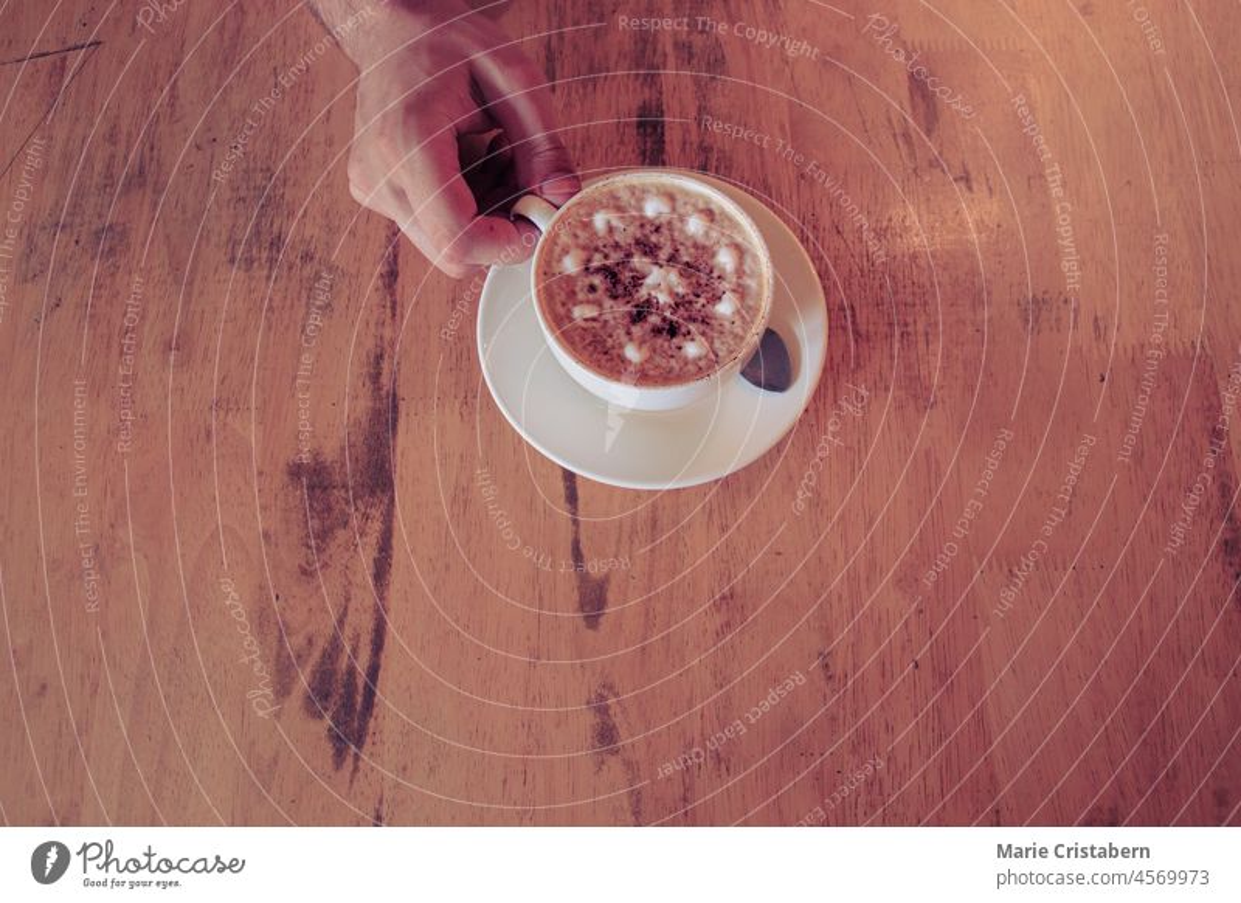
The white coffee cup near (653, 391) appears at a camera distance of 17.5 in.
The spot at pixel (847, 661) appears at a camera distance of 19.2 in.
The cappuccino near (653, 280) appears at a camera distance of 18.7 in.
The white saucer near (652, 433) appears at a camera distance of 18.7 in.
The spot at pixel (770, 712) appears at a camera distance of 19.1 in.
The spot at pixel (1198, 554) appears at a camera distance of 19.4 in.
